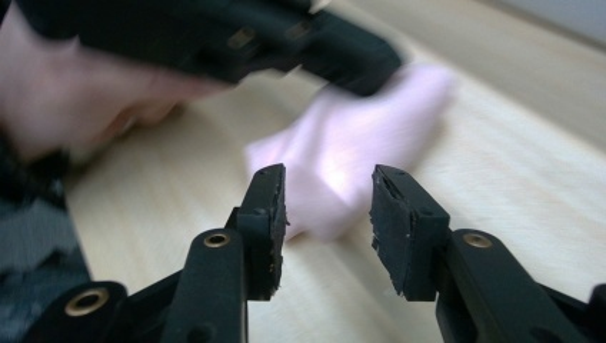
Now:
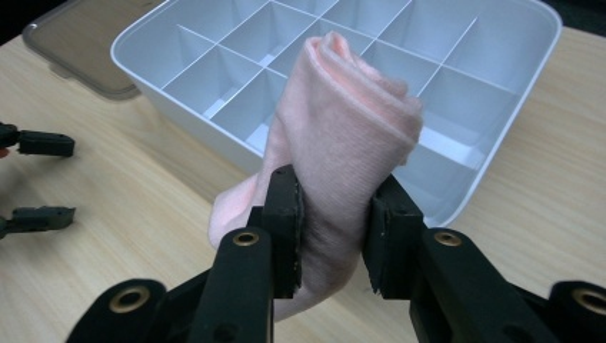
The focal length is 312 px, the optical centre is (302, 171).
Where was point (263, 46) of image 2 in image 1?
out of view
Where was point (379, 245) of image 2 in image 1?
on the gripper
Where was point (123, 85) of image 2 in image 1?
out of view
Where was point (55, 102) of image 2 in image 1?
out of view
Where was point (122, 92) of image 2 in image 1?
out of view
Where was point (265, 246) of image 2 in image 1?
on the gripper
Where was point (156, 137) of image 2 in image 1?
out of view
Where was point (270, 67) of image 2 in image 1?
out of view
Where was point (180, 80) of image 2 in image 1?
out of view
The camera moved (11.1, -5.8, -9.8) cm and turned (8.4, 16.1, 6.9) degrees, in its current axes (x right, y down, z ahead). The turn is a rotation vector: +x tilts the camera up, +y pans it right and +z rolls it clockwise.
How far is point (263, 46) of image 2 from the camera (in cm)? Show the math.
In image 1: out of view, so can't triangulate
Estimated depth ≈ 34.5 cm
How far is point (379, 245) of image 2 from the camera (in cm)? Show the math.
In image 1: it moves with the camera, so can't triangulate
Estimated depth ≈ 7.8 cm
